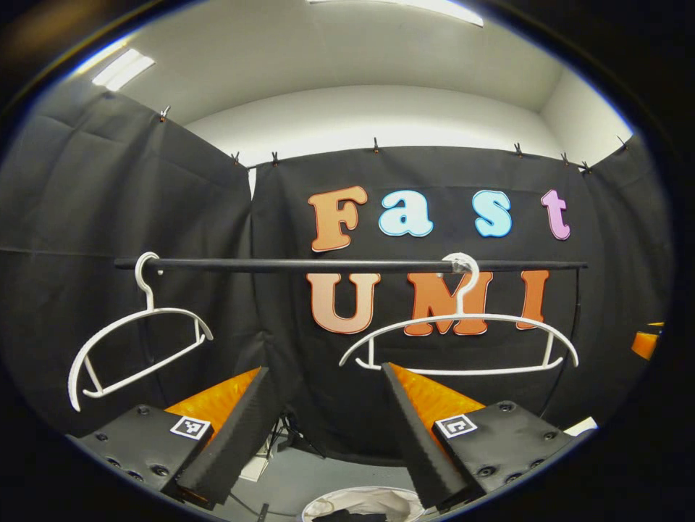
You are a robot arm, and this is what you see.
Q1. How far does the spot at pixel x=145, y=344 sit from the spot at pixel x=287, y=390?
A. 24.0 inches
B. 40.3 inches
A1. B.

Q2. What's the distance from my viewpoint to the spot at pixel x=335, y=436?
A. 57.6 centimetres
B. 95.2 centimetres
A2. B.

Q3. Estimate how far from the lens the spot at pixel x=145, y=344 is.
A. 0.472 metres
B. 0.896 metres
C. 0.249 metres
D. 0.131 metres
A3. C.

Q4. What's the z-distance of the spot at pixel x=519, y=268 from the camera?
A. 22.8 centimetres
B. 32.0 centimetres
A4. B.

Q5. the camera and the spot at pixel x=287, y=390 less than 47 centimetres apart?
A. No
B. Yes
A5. A.

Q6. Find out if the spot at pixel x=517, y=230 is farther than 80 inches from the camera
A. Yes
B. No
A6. B.

